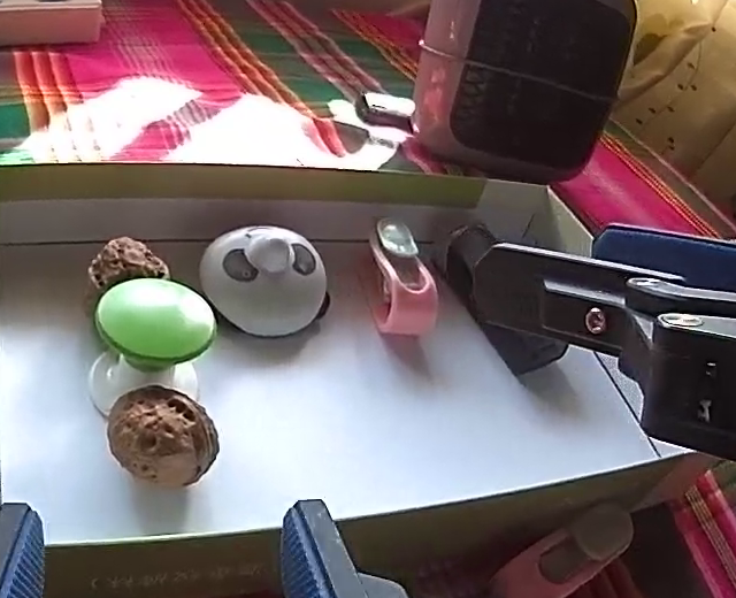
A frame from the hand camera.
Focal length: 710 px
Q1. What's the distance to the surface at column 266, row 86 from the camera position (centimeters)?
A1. 40.7

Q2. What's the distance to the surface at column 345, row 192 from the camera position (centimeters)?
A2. 28.1

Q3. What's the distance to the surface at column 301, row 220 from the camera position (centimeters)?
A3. 28.1

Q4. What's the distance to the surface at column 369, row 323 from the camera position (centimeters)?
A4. 26.3

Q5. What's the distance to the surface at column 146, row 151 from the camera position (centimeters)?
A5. 31.0

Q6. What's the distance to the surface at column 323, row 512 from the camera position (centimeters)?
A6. 11.3

